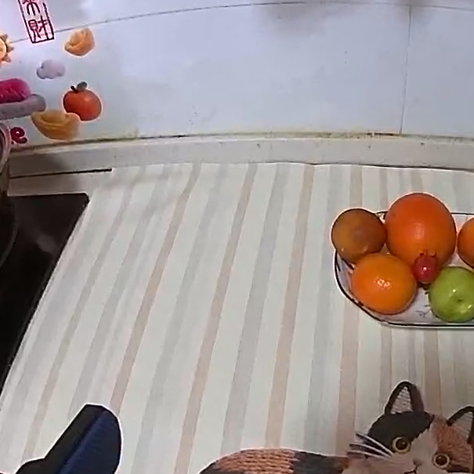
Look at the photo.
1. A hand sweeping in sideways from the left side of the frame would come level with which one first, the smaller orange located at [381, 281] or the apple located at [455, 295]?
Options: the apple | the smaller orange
the smaller orange
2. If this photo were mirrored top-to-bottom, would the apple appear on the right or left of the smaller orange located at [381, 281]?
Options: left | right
right
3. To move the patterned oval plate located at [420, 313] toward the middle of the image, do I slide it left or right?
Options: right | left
left
